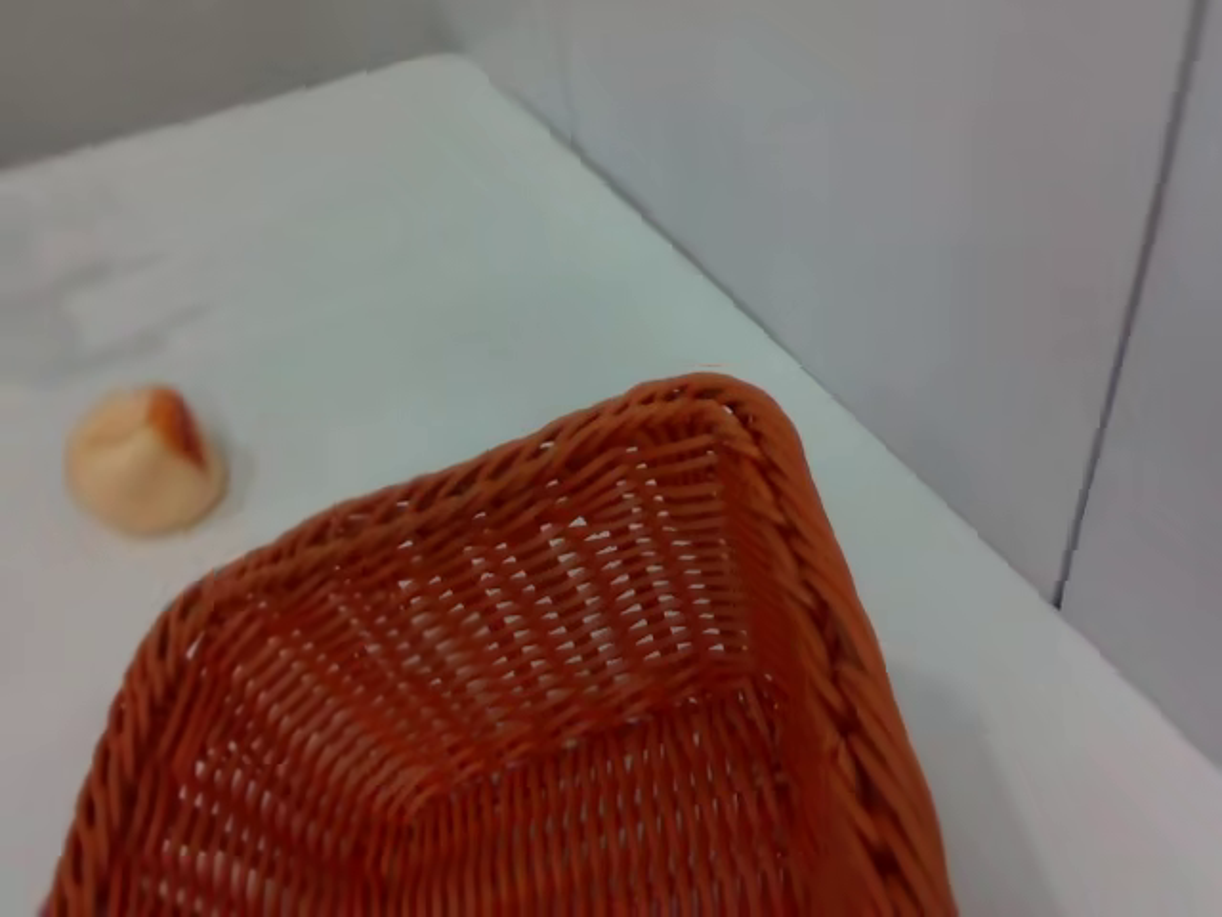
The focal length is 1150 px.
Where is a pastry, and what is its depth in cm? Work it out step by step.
Location: (138, 461)
Edges: (98, 405), (185, 529)
Size in pixels = sqrt((185 - 98)**2 + (529 - 405)**2) = 151 px
Actual size ~ 5.6 cm
Distance from the camera = focal length * actual size / size in pixels = 1150 * 5.6 / 151 = 42.6 cm
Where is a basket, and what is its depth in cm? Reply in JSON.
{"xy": [535, 726], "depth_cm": 36.0}
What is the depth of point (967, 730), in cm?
36.2
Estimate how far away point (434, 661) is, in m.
0.342
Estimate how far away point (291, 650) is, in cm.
32.4
